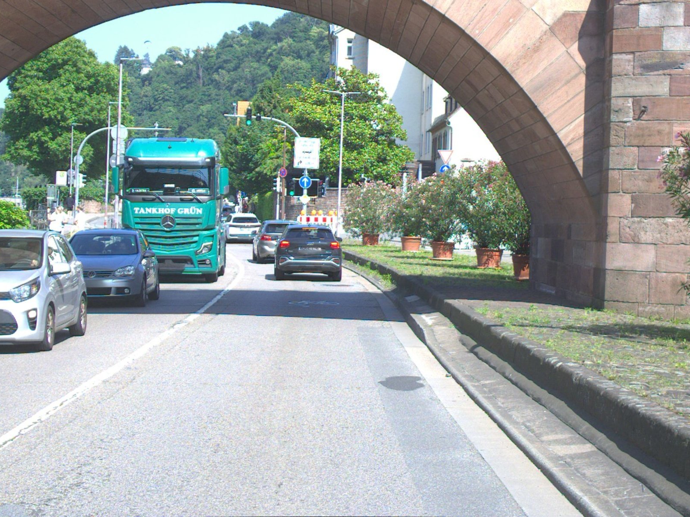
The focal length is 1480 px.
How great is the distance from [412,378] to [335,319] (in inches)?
356

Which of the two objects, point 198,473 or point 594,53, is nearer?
point 198,473

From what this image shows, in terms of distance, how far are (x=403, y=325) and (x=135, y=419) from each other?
11.8m

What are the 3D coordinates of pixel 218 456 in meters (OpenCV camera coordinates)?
(-0.85, 1.32, 9.90)

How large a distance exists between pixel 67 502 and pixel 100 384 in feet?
19.1

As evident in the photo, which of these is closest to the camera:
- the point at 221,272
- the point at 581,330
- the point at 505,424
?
the point at 505,424

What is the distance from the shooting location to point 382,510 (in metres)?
8.14

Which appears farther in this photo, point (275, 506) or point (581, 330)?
point (581, 330)

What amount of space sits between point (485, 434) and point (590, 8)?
35.3ft

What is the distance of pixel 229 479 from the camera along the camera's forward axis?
29.9 ft

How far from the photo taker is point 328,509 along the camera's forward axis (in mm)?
8221

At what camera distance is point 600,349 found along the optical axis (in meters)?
14.1

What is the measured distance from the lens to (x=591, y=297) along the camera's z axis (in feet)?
72.9

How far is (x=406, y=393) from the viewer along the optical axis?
14.0 m

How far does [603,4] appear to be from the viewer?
2064cm

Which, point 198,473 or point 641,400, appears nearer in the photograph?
point 198,473

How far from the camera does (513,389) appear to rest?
1376 centimetres

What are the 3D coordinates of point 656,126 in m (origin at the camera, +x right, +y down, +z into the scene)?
(4.15, -1.75, 19.79)

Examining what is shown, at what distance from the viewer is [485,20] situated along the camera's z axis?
20.7m

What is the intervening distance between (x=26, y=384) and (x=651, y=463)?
7186mm

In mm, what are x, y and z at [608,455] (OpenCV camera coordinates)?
(1723, 1279, 9692)

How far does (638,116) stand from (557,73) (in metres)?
1.40

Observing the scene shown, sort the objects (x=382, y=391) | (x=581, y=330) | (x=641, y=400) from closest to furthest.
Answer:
(x=641, y=400) < (x=382, y=391) < (x=581, y=330)
